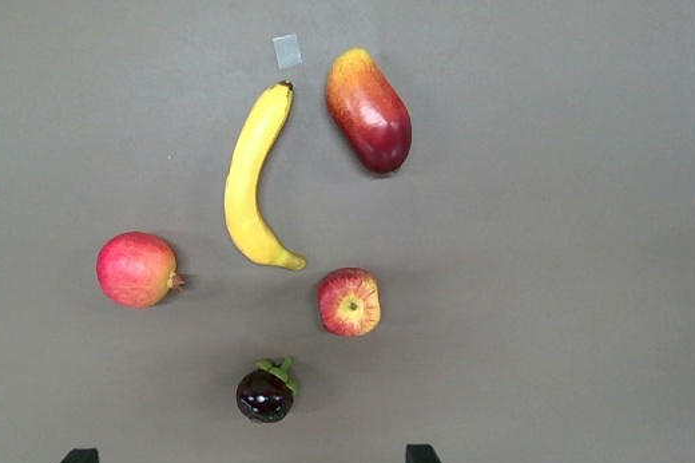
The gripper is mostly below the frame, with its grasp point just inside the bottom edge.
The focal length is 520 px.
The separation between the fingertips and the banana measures 37.3 cm.
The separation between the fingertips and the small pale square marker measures 44.7 cm.
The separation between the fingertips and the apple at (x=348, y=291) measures 35.2 cm.
